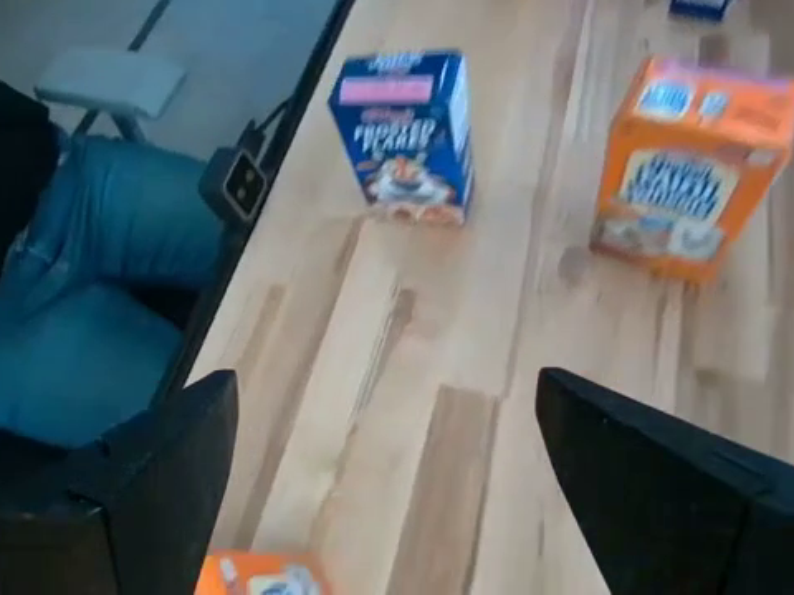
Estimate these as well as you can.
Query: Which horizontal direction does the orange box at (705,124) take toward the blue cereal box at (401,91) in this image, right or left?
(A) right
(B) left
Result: (B) left
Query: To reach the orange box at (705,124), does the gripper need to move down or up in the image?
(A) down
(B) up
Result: (B) up
